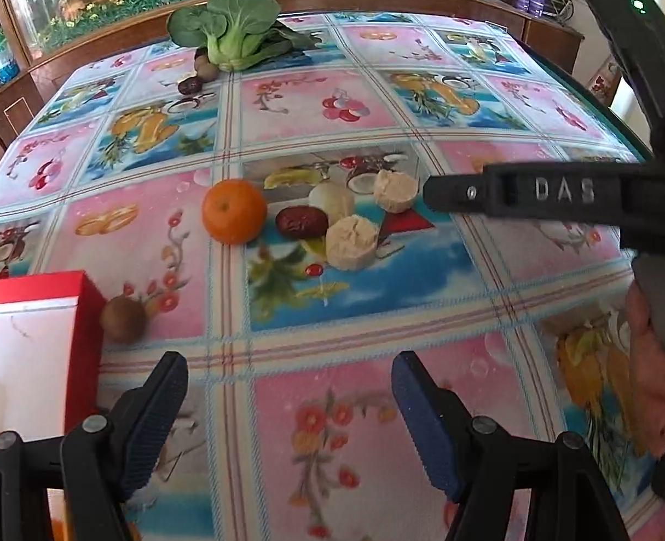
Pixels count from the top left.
The surface at column 246, row 301 lies at roughly 6.1 inches from the camera.
When the surface at column 2, row 284 and the surface at column 341, row 138 are compared by camera distance, the farther is the surface at column 341, row 138.
Seen from the camera, the surface at column 174, row 449 lies at a depth of 4.4 inches.
The surface at column 63, row 90 is more remote from the camera than the surface at column 366, row 277 by 6.2 inches.
Between the surface at column 366, row 277 and the surface at column 63, row 90, the distance is 20.1 inches.
From where the picture was taken, the surface at column 101, row 278 is about 6.2 inches away.
